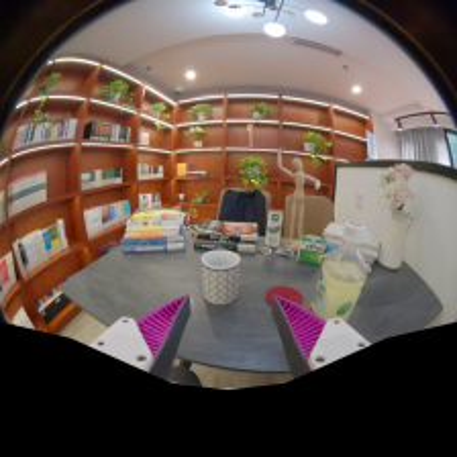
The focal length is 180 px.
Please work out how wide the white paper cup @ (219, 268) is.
It measures about 6.8 cm.
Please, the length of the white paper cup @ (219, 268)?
About 11.9 cm.
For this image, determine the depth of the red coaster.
It's roughly 38.4 cm from the lens.
